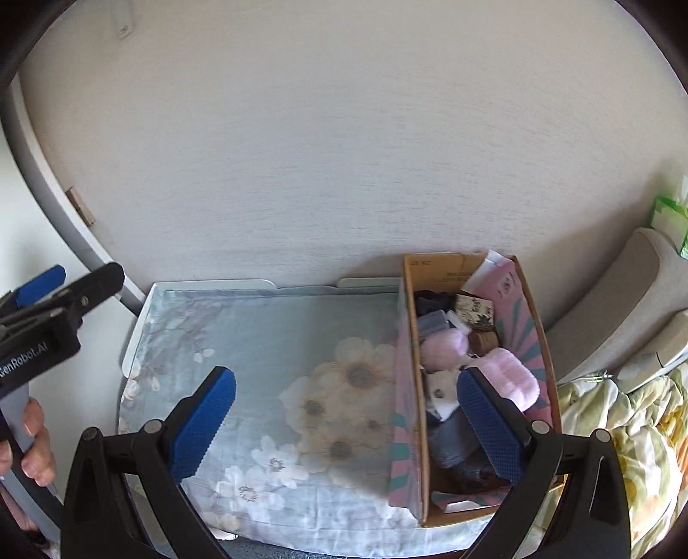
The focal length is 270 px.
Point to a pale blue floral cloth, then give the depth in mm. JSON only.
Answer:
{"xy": [266, 344], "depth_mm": 370}

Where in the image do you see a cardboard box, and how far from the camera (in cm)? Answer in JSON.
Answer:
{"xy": [434, 275], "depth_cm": 36.2}

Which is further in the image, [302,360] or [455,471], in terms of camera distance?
[302,360]

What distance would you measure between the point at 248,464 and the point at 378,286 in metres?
0.328

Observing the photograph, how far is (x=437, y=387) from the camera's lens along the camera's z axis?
0.257 meters

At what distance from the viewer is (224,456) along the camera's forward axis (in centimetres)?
27.0

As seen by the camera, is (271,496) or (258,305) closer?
(271,496)

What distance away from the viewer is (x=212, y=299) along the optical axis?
412 millimetres

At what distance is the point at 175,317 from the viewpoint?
0.390 metres

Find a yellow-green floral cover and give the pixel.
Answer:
(623, 430)

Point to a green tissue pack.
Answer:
[668, 219]

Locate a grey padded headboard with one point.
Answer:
[619, 301]

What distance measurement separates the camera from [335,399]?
0.325 metres

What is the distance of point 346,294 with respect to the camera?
16.66 inches

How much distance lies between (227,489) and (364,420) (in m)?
0.205

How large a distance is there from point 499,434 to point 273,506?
302 millimetres

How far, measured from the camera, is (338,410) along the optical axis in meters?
0.315

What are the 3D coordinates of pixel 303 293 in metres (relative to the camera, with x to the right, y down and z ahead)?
(-0.059, 0.004, 0.422)

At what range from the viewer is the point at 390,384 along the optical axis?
336 millimetres

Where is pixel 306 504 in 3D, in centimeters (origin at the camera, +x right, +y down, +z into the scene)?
(-4.1, 25.5, 23.9)

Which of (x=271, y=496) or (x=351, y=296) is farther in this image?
(x=351, y=296)

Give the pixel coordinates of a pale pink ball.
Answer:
[443,346]

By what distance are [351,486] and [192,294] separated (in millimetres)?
394
